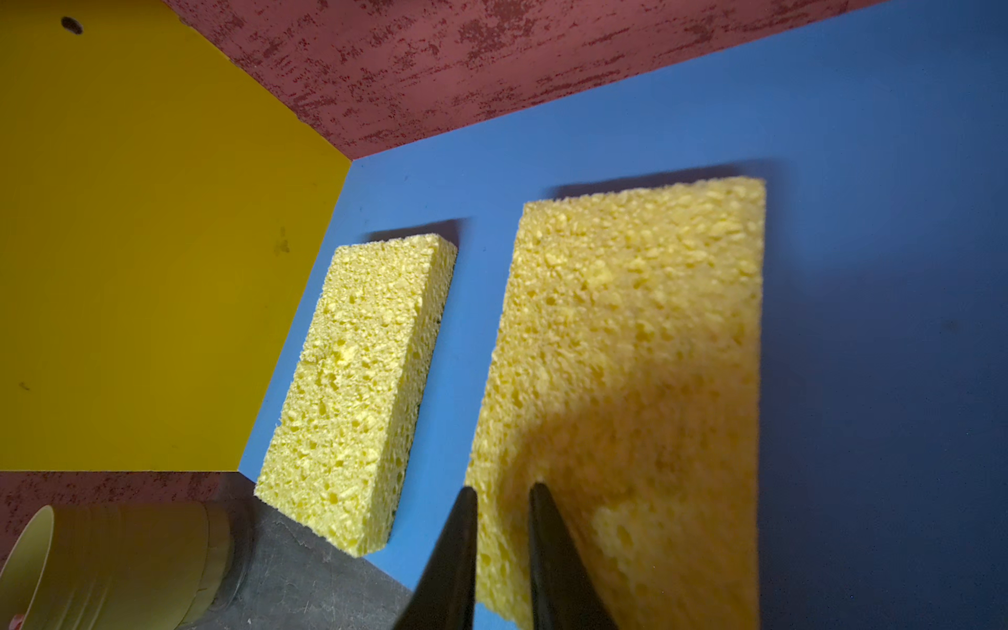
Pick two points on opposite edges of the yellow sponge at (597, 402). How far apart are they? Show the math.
Physical span ≈ 7.3 cm
Edge pixels: (483, 400), (758, 405)
Span in pixels = √((758 - 483)² + (405 - 400)²) = 275 px
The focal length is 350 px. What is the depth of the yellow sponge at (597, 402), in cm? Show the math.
Distance = focal length · physical span / span in pixels = 350 · 7.3 / 275 = 9.3 cm
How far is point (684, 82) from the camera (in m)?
0.135
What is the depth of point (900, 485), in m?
0.076
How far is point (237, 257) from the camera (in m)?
0.201
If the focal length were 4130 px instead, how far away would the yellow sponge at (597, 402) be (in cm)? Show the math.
Distance = focal length · physical span / span in pixels = 4130 · 7.3 / 275 = 109.6 cm
